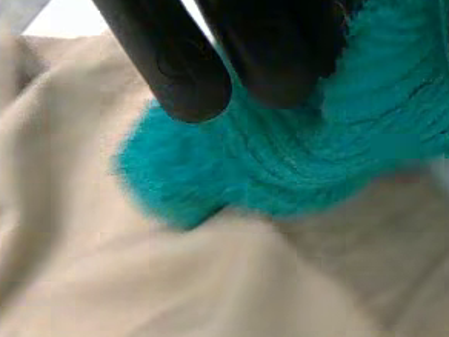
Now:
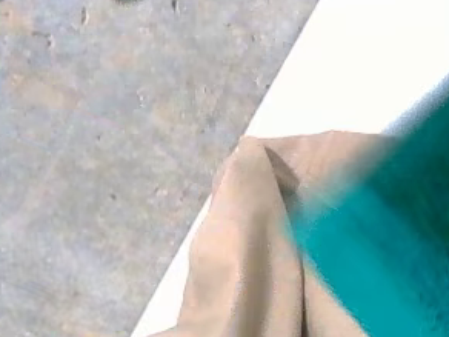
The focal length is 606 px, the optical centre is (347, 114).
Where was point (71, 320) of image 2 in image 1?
out of view
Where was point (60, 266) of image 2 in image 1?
out of view
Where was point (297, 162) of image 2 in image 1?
[50, 60]
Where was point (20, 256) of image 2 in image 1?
out of view
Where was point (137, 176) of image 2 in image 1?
out of view
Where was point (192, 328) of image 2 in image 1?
out of view
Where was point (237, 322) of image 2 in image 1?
out of view
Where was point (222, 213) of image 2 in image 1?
out of view
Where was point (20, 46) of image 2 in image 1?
out of view
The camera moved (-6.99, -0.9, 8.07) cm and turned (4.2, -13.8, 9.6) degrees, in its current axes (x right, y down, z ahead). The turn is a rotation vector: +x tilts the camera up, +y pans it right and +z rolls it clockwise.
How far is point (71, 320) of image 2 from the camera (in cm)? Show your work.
Same point in image 1: out of view, so can't triangulate
Depth by eye: about 48.1 cm
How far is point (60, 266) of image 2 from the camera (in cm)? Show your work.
Same point in image 1: out of view, so can't triangulate
Depth by eye: about 47.0 cm
